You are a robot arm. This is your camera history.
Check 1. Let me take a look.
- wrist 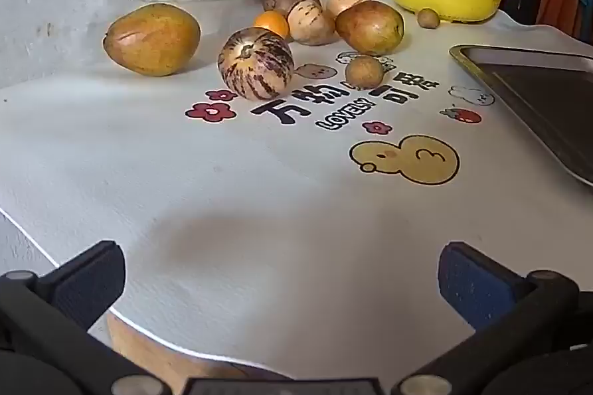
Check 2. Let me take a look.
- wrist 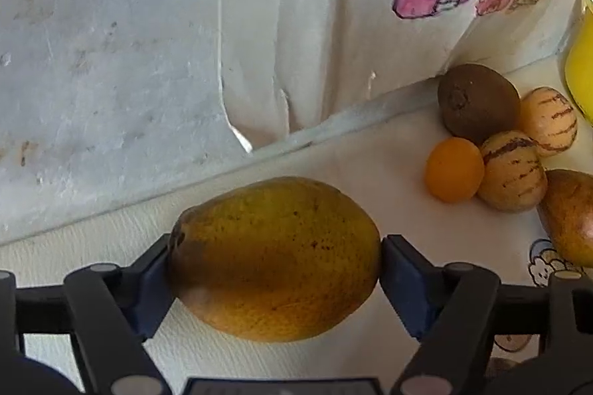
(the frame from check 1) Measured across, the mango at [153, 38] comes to 62 millimetres.
